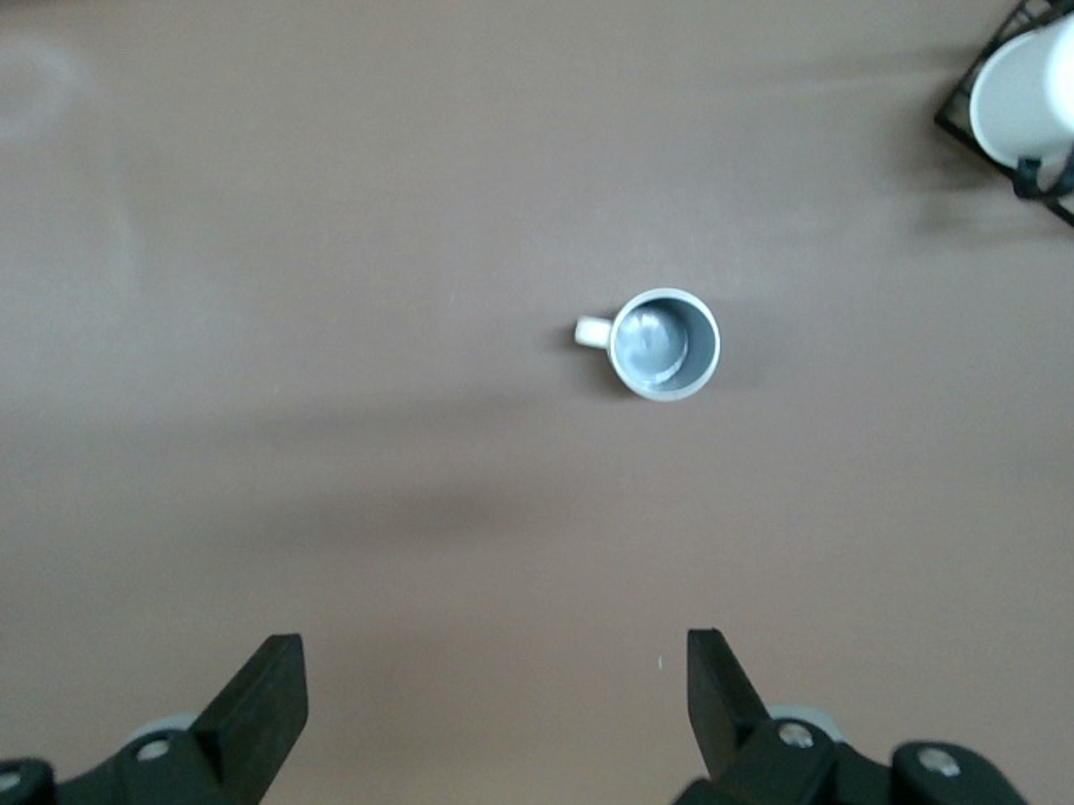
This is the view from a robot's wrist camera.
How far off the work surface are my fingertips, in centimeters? 43.7 cm
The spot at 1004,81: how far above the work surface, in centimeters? 9.2 cm
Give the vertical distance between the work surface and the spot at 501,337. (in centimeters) 0.0 cm
